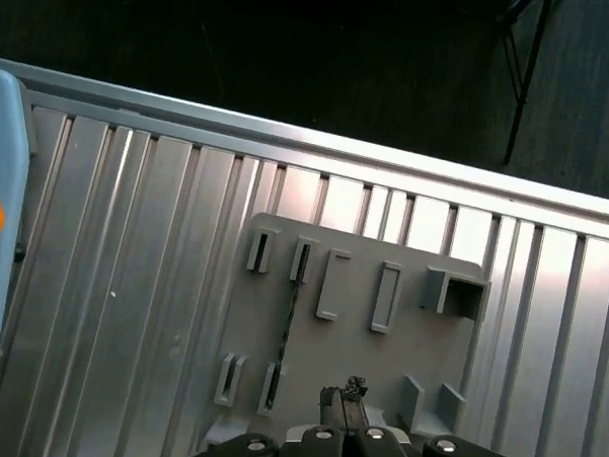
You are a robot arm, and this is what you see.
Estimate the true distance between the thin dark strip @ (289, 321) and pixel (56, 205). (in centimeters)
~23.2 centimeters
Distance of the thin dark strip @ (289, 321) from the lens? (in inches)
~13.2 inches
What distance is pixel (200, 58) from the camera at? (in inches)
~48.1 inches
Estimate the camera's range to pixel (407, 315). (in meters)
~0.346 meters
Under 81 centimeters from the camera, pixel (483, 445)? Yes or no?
Yes
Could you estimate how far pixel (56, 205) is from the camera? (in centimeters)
~35.8 centimeters
